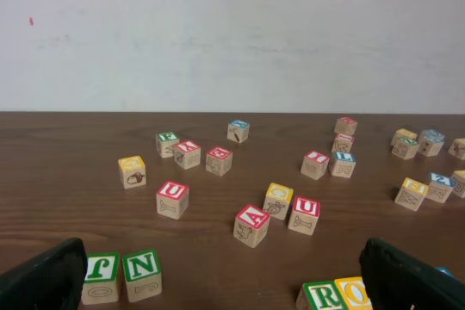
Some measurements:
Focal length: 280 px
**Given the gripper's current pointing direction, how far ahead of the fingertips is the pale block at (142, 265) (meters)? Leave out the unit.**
0.106

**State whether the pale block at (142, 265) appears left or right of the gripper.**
left

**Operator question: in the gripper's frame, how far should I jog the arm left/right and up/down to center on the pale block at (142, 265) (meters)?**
left 0.069, down 0.123

